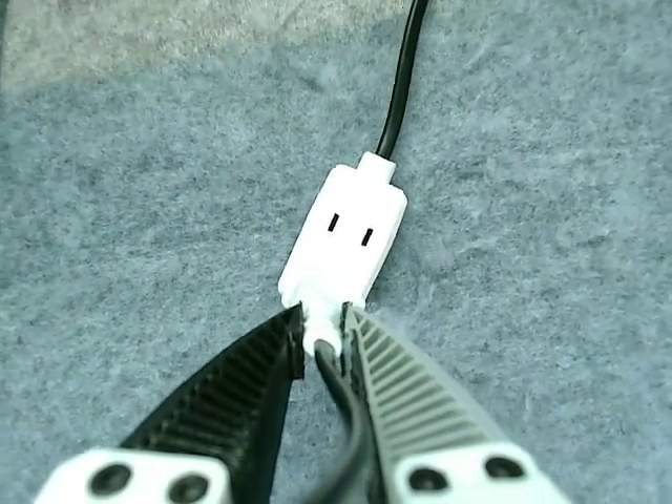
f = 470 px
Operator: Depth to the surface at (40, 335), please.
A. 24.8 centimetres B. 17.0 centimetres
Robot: B
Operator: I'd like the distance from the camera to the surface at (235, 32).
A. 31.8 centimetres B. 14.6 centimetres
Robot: B
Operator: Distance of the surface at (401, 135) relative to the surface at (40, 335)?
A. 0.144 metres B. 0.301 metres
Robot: A
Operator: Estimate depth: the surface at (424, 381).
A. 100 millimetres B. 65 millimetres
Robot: A
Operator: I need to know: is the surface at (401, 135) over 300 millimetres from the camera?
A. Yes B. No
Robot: B
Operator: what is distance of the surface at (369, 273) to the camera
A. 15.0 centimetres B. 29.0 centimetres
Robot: A
